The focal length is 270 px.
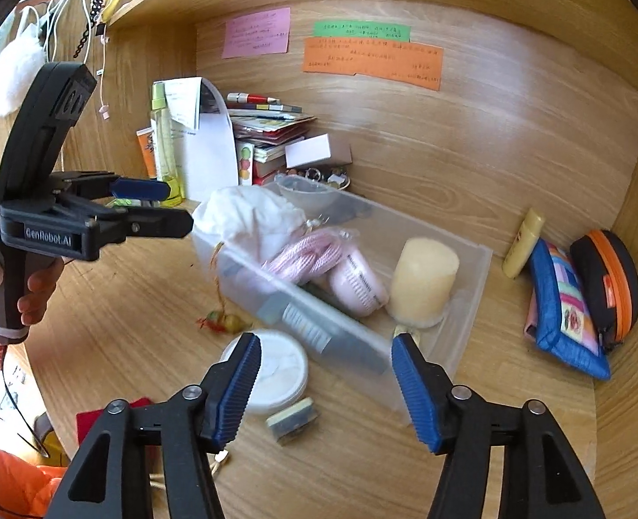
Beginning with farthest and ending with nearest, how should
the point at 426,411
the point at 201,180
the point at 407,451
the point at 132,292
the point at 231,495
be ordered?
the point at 201,180 > the point at 132,292 > the point at 407,451 > the point at 231,495 > the point at 426,411

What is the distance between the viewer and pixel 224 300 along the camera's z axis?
266 mm

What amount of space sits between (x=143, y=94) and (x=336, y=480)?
0.604 m

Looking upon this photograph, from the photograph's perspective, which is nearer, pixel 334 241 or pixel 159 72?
pixel 334 241

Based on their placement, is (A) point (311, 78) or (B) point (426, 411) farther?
(A) point (311, 78)

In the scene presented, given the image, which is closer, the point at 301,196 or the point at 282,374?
the point at 282,374

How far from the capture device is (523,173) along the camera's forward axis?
0.279 meters

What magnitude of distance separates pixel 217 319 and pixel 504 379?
0.906ft

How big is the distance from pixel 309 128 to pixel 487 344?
39.0cm

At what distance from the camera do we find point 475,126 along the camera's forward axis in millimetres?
286

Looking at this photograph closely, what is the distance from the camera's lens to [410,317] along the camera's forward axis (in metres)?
0.234

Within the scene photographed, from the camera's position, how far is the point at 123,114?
1.109ft

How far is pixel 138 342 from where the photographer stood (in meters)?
0.212

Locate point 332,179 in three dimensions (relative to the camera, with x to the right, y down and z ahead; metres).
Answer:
(0.019, -0.113, 0.373)

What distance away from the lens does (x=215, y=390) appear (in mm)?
73

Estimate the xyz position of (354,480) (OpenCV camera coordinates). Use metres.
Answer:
(0.023, 0.149, 0.138)

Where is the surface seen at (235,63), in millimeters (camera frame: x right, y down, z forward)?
(-154, -363, 391)

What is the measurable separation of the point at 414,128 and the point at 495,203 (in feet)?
0.511

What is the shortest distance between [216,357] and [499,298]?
0.327m

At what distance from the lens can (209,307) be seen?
0.841 feet

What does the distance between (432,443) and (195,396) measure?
0.070m

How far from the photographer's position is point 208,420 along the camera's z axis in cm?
6.2

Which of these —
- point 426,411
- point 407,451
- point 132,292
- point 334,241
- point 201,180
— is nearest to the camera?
point 426,411
